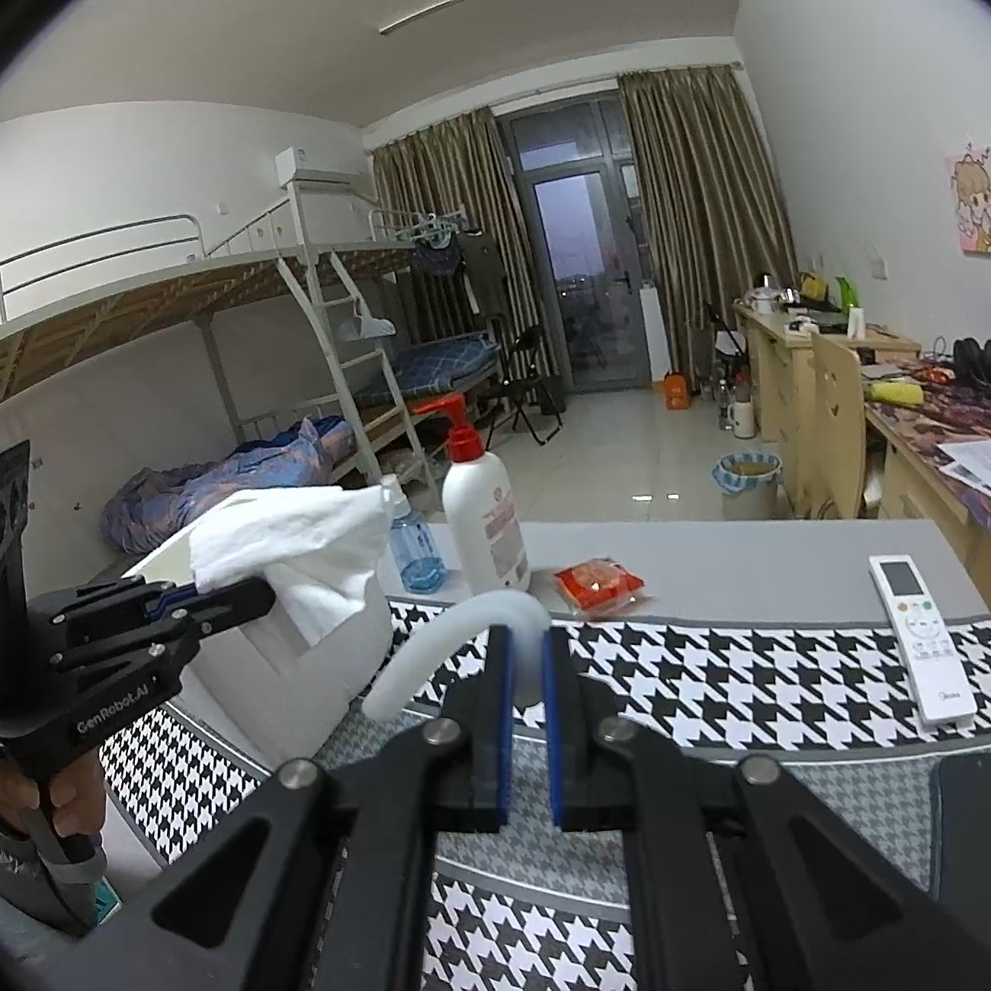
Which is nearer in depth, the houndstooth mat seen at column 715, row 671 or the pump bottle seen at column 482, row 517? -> It looks like the houndstooth mat is nearer.
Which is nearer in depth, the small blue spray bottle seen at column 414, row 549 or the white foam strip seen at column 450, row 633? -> It looks like the white foam strip is nearer.
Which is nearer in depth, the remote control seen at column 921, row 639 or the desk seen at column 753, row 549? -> It looks like the remote control is nearer.
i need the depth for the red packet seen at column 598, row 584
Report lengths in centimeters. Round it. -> I'd estimate 40 cm.
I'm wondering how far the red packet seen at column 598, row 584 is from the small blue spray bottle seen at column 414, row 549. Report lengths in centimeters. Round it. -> They're about 19 cm apart.
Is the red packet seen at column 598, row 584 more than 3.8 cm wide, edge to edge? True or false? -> true
